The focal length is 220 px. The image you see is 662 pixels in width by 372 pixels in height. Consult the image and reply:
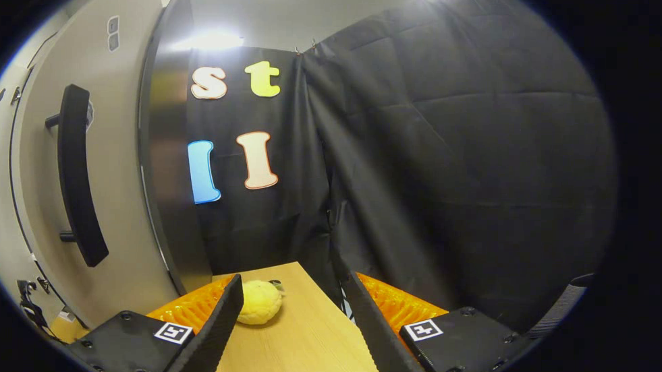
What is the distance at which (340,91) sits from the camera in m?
0.908

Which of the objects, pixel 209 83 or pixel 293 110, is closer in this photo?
pixel 209 83

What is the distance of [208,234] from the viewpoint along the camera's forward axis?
0.796 metres

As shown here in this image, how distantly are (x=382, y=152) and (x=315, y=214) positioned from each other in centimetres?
49.3

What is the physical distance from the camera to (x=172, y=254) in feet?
0.863

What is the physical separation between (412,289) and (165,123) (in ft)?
2.964

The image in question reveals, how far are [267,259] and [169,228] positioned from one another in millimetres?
791

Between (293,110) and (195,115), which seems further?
(293,110)

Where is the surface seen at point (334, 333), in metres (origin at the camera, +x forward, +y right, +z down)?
(0.447, 0.031, 0.443)

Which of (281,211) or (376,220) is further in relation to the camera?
(281,211)

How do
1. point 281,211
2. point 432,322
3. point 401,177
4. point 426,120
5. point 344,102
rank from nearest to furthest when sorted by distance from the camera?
point 432,322 → point 426,120 → point 401,177 → point 344,102 → point 281,211

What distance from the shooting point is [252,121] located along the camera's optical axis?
963mm

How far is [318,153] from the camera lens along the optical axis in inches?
42.03

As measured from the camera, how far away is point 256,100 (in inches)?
38.69

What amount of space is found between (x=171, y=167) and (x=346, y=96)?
78.3 centimetres

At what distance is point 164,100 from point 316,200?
33.43 inches

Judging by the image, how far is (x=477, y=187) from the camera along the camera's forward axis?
19.85 inches

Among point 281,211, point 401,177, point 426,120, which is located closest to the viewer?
point 426,120

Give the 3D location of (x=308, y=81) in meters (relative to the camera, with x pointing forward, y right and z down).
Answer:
(1.099, -0.103, -0.676)

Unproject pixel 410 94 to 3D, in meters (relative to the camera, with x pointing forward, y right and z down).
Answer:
(0.632, 0.281, -0.341)

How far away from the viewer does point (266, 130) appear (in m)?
1.013

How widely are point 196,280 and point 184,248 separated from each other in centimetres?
10.2

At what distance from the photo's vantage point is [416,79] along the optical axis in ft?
1.981
